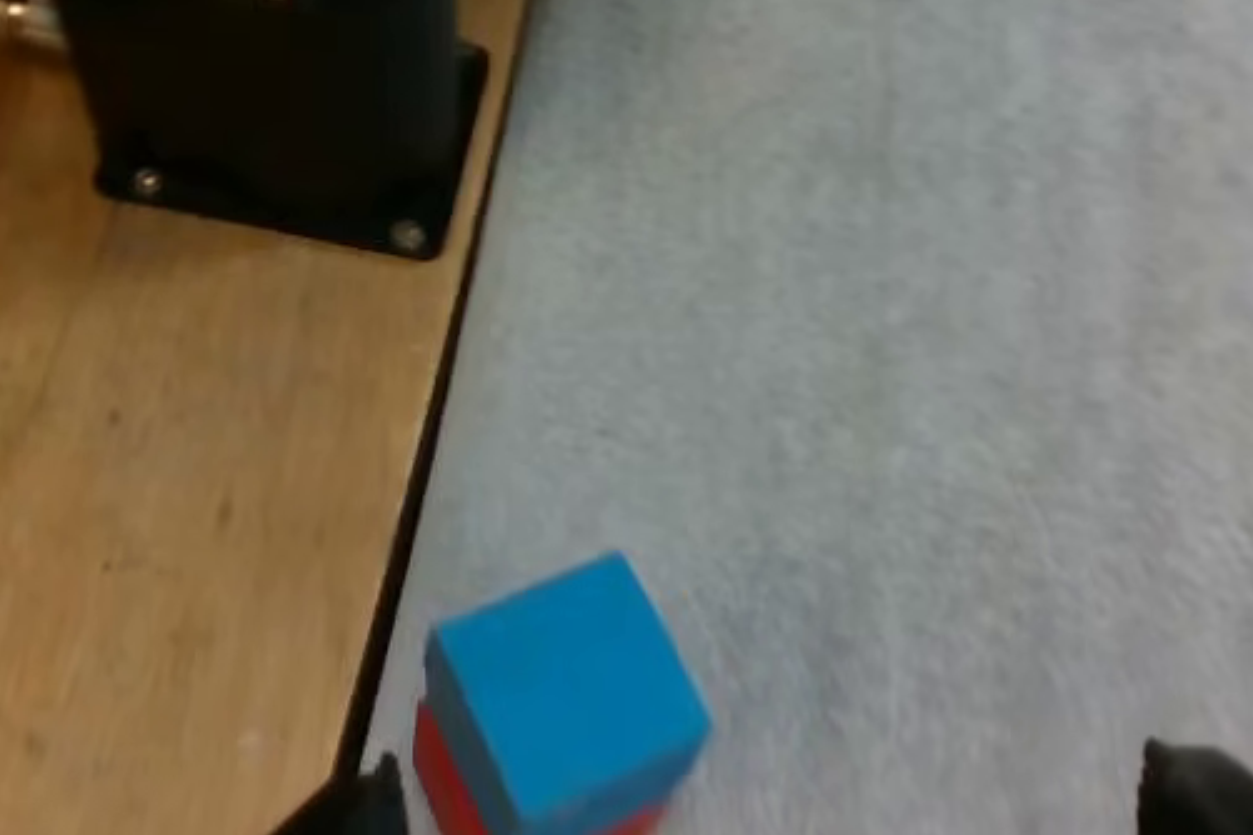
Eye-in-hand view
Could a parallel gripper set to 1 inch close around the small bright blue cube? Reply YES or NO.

NO

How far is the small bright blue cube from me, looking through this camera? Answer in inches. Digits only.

10.5

